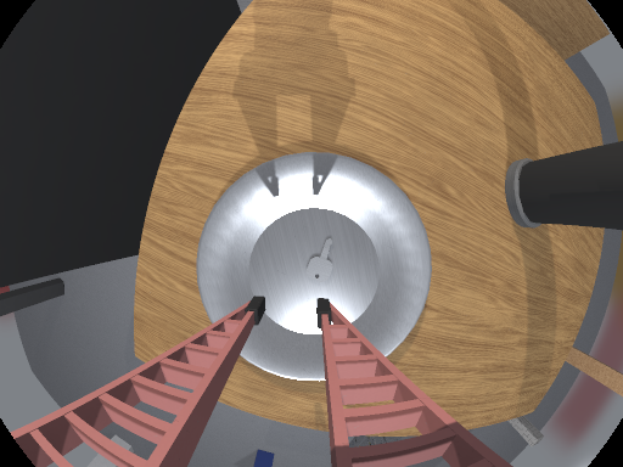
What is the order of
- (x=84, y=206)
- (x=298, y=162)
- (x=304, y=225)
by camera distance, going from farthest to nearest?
(x=84, y=206)
(x=304, y=225)
(x=298, y=162)

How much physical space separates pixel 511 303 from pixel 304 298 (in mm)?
281

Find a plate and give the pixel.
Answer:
(295, 230)

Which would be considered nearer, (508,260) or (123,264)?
(508,260)

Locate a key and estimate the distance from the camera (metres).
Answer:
(320, 264), 0.201 metres

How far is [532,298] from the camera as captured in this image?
0.210 m

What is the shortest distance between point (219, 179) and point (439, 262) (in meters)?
0.239

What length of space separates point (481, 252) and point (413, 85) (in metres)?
0.204

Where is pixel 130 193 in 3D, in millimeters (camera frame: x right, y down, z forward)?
(-489, -107, 466)

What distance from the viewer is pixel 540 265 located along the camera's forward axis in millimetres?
207

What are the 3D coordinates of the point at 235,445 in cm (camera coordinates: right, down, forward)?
(-56.7, 158.2, 107.5)

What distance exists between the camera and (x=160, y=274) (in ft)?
0.694

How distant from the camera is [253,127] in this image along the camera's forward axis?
201mm

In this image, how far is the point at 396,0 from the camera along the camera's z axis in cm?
18.5

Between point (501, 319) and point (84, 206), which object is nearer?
point (501, 319)

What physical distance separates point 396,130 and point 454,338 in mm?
247

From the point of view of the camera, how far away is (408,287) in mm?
194

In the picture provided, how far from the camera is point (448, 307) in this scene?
21.1 cm

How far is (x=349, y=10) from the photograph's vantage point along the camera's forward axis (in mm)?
189
